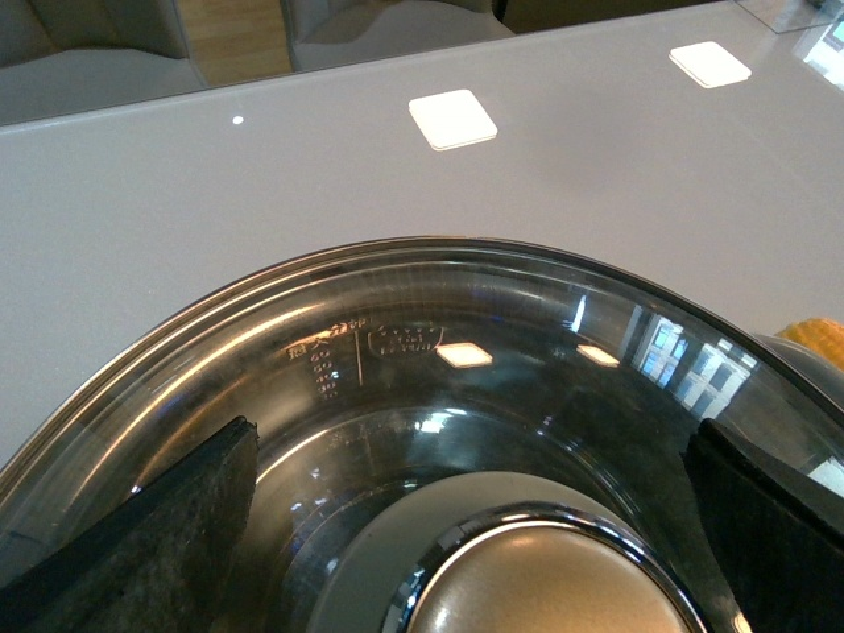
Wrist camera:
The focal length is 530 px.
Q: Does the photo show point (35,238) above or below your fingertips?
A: above
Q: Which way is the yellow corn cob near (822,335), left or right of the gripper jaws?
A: right
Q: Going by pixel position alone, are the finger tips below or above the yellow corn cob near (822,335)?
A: below
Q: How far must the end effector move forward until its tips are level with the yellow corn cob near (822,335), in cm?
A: 17.2
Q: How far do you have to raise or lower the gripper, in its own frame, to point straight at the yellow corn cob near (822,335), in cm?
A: 8.2 down
